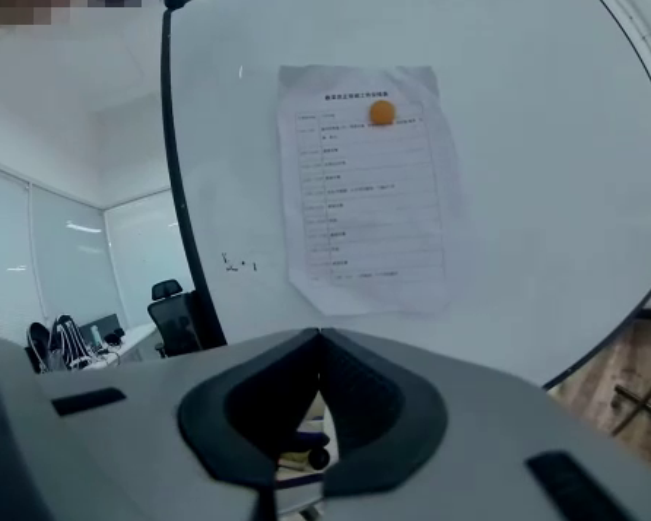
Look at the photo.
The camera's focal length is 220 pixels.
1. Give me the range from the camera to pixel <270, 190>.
Pixel <270, 190> is at a depth of 24.3 centimetres.
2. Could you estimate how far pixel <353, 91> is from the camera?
In this image, the depth of pixel <353, 91> is roughly 21.2 centimetres.
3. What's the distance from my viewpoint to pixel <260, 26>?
The estimated depth of pixel <260, 26> from the camera is 20.9 centimetres.
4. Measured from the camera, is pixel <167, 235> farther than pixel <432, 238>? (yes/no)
yes
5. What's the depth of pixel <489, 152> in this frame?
In this image, the depth of pixel <489, 152> is roughly 20.9 centimetres.
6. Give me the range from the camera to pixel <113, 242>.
Seen from the camera, pixel <113, 242> lies at a depth of 224.3 centimetres.
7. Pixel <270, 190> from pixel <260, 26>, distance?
The actual distance between pixel <270, 190> and pixel <260, 26> is close to 26.4 centimetres.
